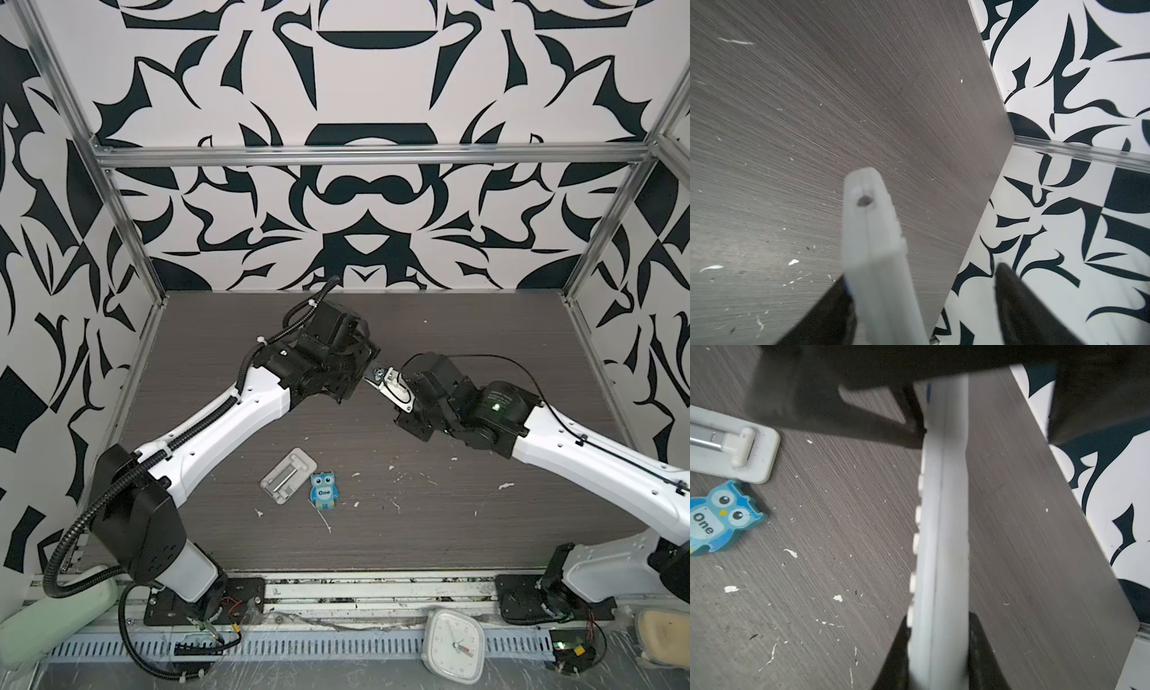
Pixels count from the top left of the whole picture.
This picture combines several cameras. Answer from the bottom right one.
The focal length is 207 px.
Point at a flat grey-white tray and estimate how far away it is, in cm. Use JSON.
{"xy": [762, 448], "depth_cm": 24.0}
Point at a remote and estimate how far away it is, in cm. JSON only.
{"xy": [941, 525], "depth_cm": 7.2}
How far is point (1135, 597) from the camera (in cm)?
54.7
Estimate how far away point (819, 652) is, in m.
0.243
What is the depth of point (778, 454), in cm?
25.8
